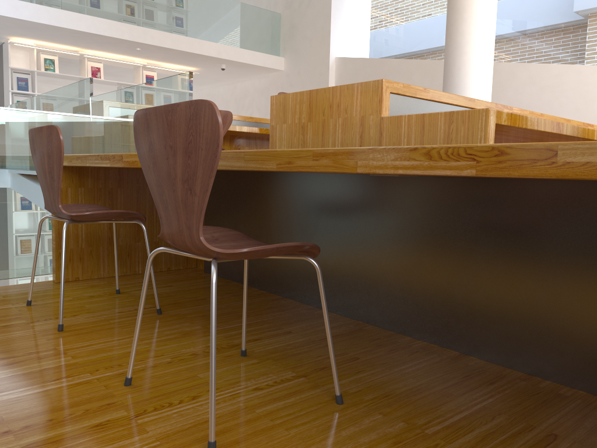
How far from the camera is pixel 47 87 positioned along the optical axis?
1150 centimetres

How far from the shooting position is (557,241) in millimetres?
1404

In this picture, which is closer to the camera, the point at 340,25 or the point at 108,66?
the point at 340,25

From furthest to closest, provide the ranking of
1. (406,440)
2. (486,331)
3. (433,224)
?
1. (433,224)
2. (486,331)
3. (406,440)

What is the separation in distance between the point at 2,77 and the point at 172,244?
8.03 meters

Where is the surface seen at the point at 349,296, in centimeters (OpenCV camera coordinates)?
(20, 28, 200)

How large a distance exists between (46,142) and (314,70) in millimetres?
7141

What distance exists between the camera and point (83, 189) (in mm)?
2506

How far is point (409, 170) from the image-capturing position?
0.88 metres

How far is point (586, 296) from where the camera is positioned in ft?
4.44

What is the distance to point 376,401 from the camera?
4.18 ft

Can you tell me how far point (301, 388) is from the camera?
1338 mm

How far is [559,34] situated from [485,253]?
5447 mm

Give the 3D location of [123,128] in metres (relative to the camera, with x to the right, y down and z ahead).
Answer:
(-0.91, -0.50, 2.70)

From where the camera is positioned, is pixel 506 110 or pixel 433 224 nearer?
pixel 433 224

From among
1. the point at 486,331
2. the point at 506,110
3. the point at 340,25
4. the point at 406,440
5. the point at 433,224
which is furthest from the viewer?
the point at 340,25

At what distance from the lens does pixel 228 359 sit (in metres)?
1.53

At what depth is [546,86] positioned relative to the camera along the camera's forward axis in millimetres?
5797

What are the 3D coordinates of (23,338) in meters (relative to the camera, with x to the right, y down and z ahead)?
(-0.88, 0.37, 1.66)

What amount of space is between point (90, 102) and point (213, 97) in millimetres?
7105

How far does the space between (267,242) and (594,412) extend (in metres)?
1.47

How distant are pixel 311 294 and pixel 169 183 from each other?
1157mm

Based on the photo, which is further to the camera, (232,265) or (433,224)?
(232,265)
